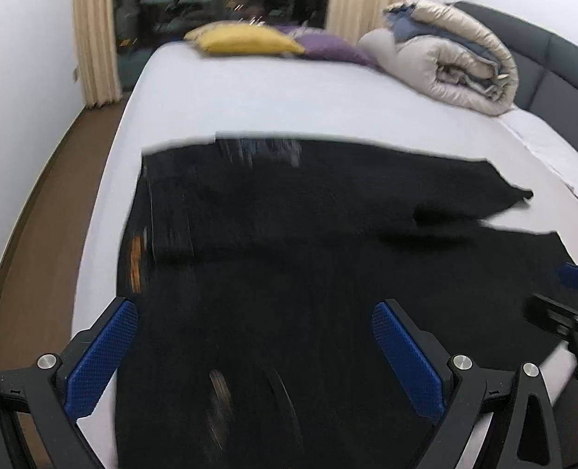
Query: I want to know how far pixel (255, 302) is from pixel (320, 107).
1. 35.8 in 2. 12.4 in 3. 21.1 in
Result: 3
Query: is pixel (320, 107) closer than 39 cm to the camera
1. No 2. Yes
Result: 1
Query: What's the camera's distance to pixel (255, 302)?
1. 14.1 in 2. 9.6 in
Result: 2
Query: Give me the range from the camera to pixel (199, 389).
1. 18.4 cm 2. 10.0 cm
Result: 1
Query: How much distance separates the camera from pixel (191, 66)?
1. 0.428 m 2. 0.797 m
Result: 2
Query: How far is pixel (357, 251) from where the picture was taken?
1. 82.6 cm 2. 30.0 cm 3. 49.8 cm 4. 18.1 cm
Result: 2
